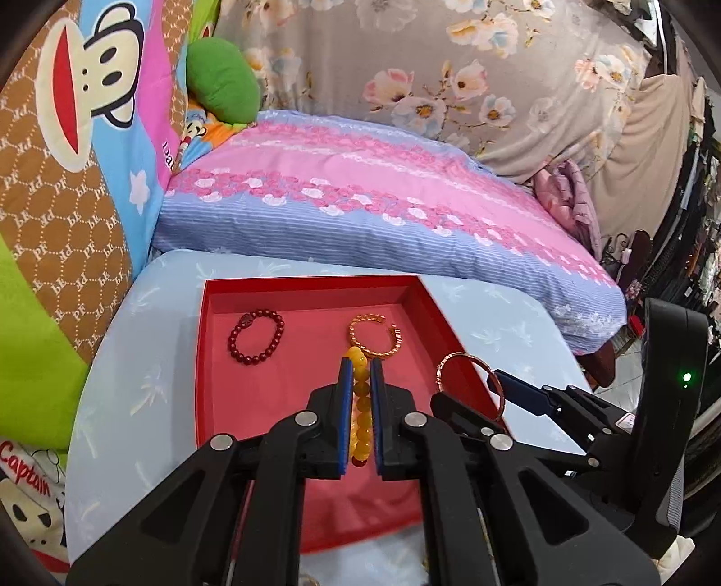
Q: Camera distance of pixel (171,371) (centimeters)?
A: Approximately 21.0 centimeters.
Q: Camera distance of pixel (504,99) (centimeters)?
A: Approximately 82.4 centimeters.
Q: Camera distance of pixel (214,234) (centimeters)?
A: Approximately 36.5 centimeters.
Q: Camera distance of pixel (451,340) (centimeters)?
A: Approximately 27.1 centimeters.
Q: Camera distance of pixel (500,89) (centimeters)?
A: Approximately 79.2 centimeters.
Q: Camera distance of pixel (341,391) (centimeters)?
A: Approximately 9.2 centimeters.
